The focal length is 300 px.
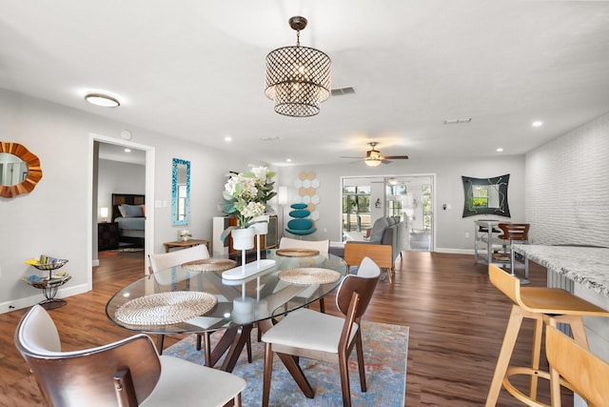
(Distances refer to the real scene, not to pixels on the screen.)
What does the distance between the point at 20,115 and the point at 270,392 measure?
12.3 feet

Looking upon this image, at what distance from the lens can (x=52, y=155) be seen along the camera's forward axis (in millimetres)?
3414

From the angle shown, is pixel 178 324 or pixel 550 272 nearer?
pixel 178 324

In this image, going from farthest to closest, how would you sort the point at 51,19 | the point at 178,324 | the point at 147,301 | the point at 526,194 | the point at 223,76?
the point at 526,194
the point at 223,76
the point at 51,19
the point at 147,301
the point at 178,324

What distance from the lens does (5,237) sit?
304 cm

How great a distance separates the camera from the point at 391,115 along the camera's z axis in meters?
3.83

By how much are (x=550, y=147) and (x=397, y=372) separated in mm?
5375

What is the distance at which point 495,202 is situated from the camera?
685 cm

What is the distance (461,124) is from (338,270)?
3.35 metres

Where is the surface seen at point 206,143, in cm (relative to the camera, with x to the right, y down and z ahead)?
(-186, -113, 556)

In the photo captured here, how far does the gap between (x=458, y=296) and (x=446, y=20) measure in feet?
10.2

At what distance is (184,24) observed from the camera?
1937 mm

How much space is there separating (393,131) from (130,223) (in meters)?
6.49

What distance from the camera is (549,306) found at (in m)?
1.27

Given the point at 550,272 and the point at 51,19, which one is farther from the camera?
the point at 550,272

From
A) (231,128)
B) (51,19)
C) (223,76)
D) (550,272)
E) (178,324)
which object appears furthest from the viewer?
(231,128)

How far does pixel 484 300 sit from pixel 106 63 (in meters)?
4.56

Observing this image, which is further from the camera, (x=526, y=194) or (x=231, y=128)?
(x=526, y=194)

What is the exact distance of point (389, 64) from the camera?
2.46m

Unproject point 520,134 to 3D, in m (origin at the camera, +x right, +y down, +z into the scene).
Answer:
(3.49, -1.11, 4.76)

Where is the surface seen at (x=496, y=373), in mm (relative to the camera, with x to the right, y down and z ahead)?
(900, 795, 1385)

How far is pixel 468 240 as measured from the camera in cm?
700

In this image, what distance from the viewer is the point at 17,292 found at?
317cm
